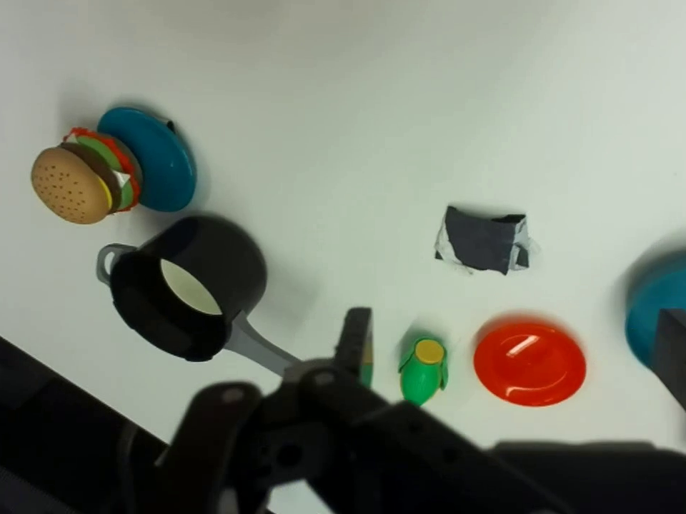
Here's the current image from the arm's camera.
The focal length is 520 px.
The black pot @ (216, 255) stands 0.074 metres high.
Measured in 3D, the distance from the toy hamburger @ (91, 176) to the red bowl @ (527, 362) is 0.396 metres.
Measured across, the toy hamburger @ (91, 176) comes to 0.079 metres.
